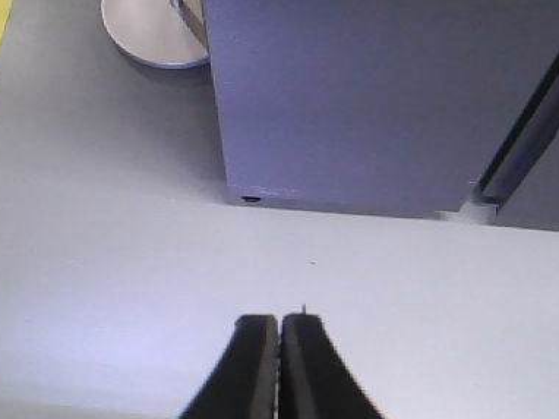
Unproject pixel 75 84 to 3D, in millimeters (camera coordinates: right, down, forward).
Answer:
(-360, -222, 1270)

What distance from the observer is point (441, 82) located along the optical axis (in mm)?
867

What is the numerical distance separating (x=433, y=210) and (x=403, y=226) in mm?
81

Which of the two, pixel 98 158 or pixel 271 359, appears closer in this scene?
pixel 271 359

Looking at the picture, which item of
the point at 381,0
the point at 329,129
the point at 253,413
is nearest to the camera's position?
the point at 253,413

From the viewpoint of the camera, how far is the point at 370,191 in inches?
42.54

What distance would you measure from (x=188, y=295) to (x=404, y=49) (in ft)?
1.724

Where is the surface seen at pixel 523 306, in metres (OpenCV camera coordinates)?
(0.374, 0.149, 1.114)

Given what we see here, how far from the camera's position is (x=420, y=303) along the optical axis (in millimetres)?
1106

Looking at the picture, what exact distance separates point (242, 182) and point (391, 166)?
0.749 ft

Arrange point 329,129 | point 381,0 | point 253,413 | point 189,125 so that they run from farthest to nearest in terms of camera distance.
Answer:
point 189,125 > point 329,129 > point 381,0 > point 253,413

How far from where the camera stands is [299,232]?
116.0 centimetres

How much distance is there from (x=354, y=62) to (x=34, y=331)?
0.639 m

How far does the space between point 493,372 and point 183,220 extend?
528 mm

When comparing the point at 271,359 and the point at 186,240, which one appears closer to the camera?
the point at 271,359

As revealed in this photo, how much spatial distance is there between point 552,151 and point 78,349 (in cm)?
74.7

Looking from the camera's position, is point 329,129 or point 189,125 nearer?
point 329,129

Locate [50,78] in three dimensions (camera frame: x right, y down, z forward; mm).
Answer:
(-404, -232, 1272)

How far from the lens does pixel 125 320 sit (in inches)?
43.15

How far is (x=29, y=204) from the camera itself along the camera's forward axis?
45.89 inches

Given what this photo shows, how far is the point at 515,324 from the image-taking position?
1100 millimetres

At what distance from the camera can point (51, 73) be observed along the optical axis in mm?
1275

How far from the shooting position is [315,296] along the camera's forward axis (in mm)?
1106
